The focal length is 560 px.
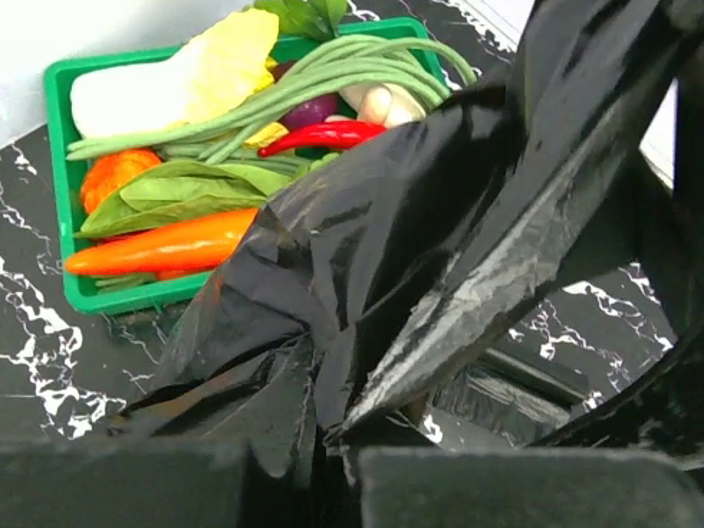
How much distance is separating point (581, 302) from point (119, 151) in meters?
0.452

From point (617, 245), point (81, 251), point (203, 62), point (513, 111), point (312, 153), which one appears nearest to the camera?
point (513, 111)

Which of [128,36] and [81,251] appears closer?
[81,251]

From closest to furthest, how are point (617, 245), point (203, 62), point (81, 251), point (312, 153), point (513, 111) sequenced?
point (513, 111) < point (617, 245) < point (81, 251) < point (203, 62) < point (312, 153)

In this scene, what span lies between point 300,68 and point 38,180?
0.896ft

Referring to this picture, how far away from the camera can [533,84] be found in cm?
13.3

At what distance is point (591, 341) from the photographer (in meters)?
0.542

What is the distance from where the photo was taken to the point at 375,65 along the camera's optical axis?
51.1 centimetres

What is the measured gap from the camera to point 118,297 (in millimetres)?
430

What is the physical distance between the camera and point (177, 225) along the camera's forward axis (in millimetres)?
448

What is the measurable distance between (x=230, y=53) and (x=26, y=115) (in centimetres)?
22.0

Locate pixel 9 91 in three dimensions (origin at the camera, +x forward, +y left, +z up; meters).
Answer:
(0.493, 0.310, 0.156)

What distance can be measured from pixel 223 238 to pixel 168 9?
274mm

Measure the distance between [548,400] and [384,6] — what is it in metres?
0.479

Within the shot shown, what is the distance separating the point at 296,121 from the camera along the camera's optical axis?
21.24 inches

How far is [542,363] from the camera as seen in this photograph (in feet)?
1.665

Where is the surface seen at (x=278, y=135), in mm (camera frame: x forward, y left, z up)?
(524, 69, 119)

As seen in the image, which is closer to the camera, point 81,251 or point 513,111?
point 513,111

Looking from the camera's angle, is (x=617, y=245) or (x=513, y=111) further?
(x=617, y=245)

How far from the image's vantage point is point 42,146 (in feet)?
1.768

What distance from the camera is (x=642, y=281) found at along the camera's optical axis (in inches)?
22.65

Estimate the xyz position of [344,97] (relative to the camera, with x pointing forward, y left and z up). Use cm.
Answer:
(56.1, 0.8, 16.6)

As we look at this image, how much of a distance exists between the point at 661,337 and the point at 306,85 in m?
0.416
